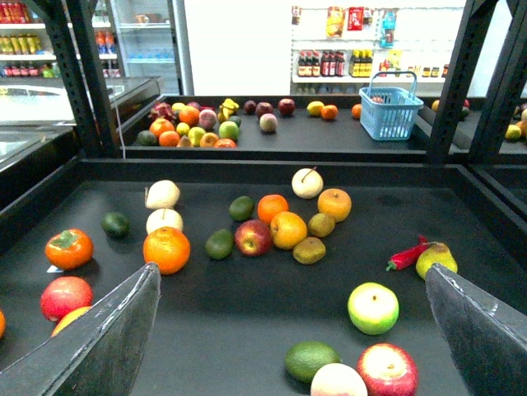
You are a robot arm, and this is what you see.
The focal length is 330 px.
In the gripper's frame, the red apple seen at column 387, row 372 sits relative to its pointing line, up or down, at 0.348 m down.
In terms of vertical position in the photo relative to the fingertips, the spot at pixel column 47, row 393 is further down.
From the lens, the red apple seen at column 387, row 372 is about 0.437 m away.
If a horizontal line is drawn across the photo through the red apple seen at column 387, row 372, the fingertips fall above it.
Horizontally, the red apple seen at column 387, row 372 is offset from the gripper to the right.
